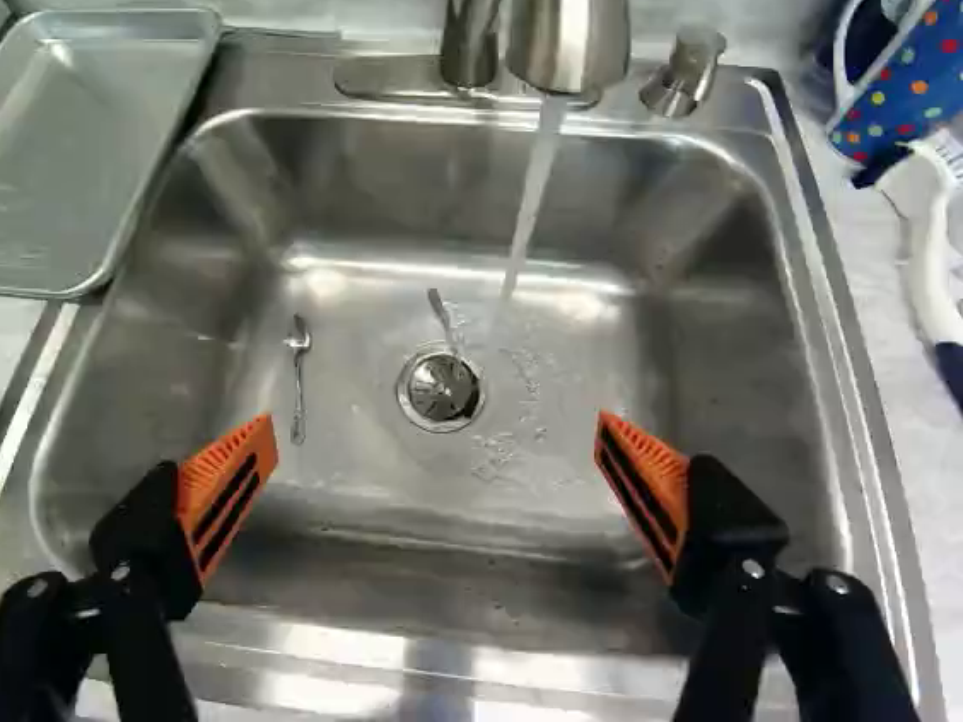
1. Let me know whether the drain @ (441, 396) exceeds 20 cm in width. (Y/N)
N
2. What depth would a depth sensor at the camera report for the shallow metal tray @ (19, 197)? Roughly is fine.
36 cm
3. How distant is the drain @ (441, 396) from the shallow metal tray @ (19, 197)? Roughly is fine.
46 cm
